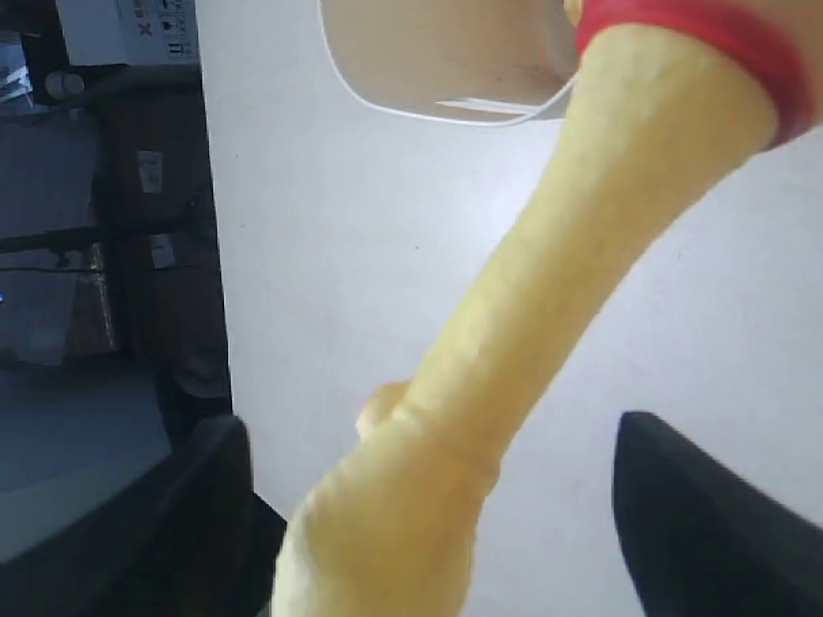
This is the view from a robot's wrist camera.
What is the remaining forward travel for the fingers to reach the rubber chicken?
1: 3.8 centimeters
2: 6.8 centimeters
Answer:
1
how much left or right till im lined up with the rubber chicken
1: left: 5.4 centimeters
2: right: 5.4 centimeters
Answer:
2
